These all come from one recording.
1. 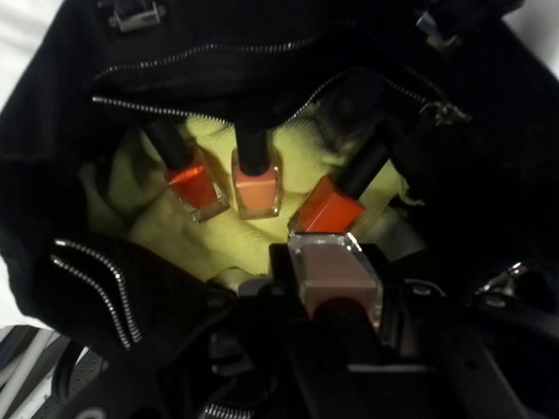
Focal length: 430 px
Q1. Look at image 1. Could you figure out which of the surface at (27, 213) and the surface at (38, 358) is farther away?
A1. The more distant is the surface at (38, 358).

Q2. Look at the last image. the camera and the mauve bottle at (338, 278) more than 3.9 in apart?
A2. Yes

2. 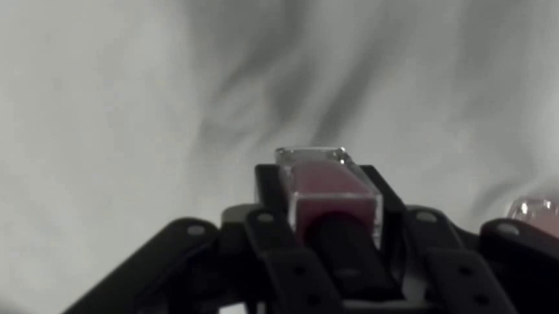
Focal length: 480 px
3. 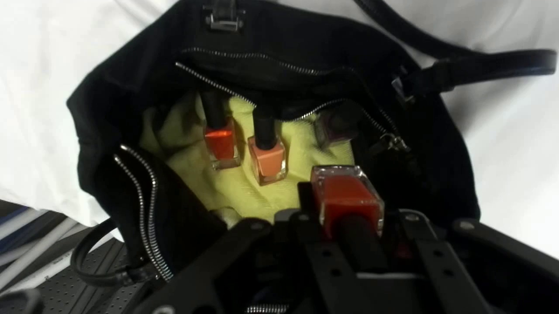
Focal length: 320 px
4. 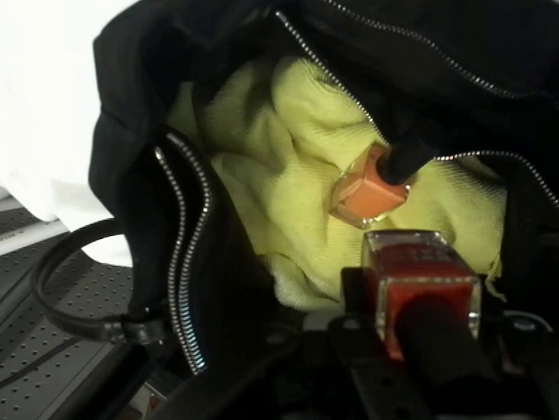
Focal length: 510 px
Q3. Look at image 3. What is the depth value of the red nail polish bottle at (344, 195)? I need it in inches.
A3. Roughly 5.3 in from the viewpoint.

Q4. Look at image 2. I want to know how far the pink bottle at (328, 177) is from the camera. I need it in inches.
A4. About 5.9 in from the camera.

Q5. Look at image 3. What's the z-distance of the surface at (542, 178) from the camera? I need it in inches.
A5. About 12.0 in.

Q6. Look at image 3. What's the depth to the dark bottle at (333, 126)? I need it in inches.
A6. Roughly 10.1 in.

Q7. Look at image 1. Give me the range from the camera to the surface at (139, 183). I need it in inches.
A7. Close to 10.8 in.

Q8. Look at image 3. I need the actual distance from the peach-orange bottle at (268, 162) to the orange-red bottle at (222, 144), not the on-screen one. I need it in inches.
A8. It's about 1.7 in.

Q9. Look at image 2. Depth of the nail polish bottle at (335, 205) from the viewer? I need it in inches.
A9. Looks like 5.5 in.

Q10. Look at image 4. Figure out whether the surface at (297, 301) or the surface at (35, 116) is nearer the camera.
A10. The surface at (297, 301), I think.

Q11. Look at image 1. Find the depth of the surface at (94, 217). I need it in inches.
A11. About 11.1 in.

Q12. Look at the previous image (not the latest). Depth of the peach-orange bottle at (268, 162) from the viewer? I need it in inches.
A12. The camera is 10.7 in from the peach-orange bottle at (268, 162).

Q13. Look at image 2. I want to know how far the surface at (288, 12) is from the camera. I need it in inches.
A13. About 7.9 in.

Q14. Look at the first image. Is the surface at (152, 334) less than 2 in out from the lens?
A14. No

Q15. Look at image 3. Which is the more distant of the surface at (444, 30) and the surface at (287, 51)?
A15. It's the surface at (444, 30).

